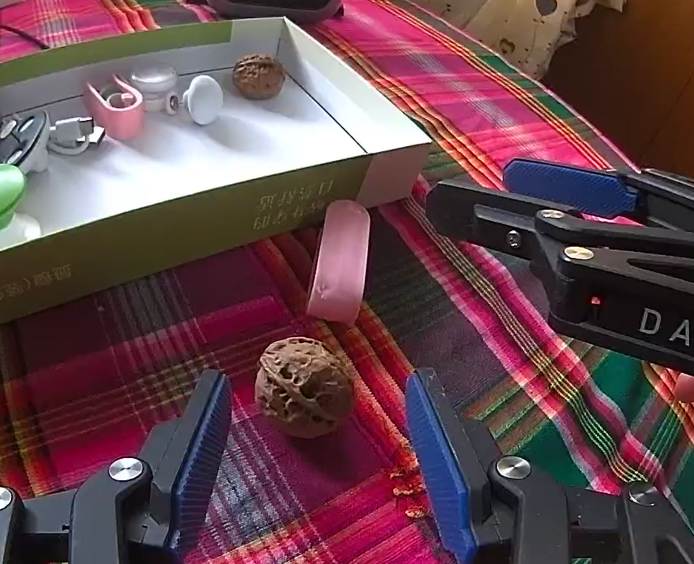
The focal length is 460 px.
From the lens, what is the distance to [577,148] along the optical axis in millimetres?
332

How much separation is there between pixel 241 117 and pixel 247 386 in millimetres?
155

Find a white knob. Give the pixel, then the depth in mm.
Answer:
(203, 98), 209 mm

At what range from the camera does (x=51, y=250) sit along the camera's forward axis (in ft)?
0.397

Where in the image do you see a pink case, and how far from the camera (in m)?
(340, 261), 0.162 m

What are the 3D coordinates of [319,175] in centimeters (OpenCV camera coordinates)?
(-1.0, -4.1, 17.3)

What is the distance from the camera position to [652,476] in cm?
15.8

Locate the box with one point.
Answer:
[140,254]

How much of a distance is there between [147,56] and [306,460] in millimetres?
230

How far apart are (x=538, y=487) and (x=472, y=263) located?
149mm

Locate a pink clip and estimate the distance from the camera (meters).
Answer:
(115,104), 0.204 meters

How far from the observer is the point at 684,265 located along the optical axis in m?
0.084

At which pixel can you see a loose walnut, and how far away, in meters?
[304, 387], 0.126 meters

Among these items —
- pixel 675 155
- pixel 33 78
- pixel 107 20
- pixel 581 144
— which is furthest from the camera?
pixel 675 155

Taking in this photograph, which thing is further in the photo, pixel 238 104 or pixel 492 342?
pixel 238 104

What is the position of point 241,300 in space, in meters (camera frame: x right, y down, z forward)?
(-0.039, 0.007, 0.167)

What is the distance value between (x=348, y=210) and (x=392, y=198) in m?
0.049

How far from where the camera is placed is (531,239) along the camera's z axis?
0.122 m

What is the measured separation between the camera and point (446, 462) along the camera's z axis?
0.083 metres

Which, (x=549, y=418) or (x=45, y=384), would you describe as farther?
(x=549, y=418)

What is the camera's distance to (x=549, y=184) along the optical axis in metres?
0.177

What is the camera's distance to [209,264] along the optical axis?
17.3cm
